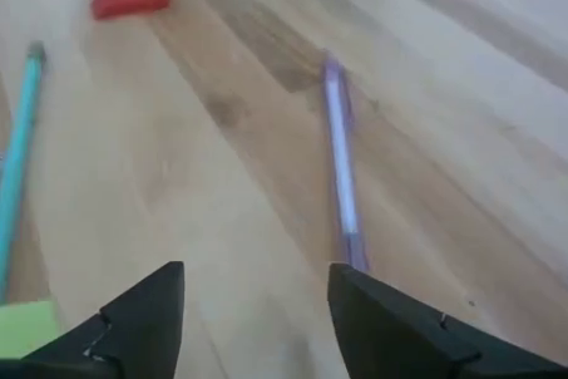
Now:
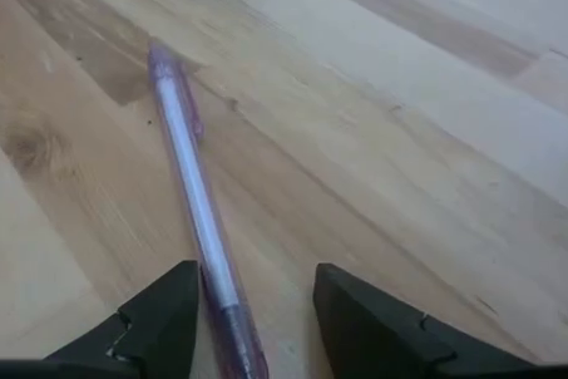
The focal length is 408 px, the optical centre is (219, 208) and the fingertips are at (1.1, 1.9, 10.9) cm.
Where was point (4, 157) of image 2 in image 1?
[207, 114]
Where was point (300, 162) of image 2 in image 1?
[426, 153]
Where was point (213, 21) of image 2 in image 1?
[360, 39]
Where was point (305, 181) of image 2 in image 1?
[429, 167]
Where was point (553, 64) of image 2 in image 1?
out of view
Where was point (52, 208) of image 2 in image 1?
[240, 151]
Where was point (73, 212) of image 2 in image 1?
[255, 156]
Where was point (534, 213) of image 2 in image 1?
out of view
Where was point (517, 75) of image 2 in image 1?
out of view
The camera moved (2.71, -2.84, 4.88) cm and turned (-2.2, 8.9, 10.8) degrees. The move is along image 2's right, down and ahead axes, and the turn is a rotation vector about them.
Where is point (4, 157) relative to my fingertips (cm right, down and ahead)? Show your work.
Match in image 1: (207, 114)
Lens distortion: small
With the camera's turn undone = (207, 114) rotated by (2.2, -8.9, -10.8) degrees = (123, 105)
Parallax in x = 123 − 4 = 119 px
Pixels from centre = 123 − 219 = -96 px
Depth = (focal length × move right − pixels from centre × move ahead) / parallax = (408 × 2.71 − (-96) × 4.88) / 119 = (1105.68 − (-468.48)) / 119 = 1574.16 / 119 = 13.2 cm
Right of the camera = (x − centre x) × depth / focal length = (4 − 219) × 13.2 / 408 = -7.0 cm
Down from the camera = (y − centre y) × depth / focal length = (157 − 208) × 13.2 / 408 = -1.6 cm
From the fingertips = (right, down, depth) − fingertips = (-7.0, -1.6, 13.2) − (1.1, 1.9, 10.9) = (-8.1, -3.5, 2.3) cm
Between the fingers? no
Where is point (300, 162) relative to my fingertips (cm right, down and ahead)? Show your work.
Match in image 1: (426, 153)
Lens distortion: small
With the camera's turn undone = (426, 153) rotated by (2.2, -8.9, -10.8) degrees = (339, 111)
Parallax in y = 111 − 162 = -51 px
Pixels from centre = 111 − 208 = -97 px
Depth = (focal length × move down − pixels from centre × move ahead) / parallax = (408 × (-2.84) − (-97) × 4.88) / (-51) = (-1158.72 − (-473.36)) / (-51) = -685.36 / (-51) = 13.4 cm
Right of the camera = (x − centre x) × depth / focal length = (300 − 219) × 13.4 / 408 = 2.7 cm
Down from the camera = (y − centre y) × depth / focal length = (162 − 208) × 13.4 / 408 = -1.5 cm
From the fingertips = (right, down, depth) − fingertips = (2.7, -1.5, 13.4) − (1.1, 1.9, 10.9) = (1.6, -3.4, 2.5) cm
Between the fingers? no
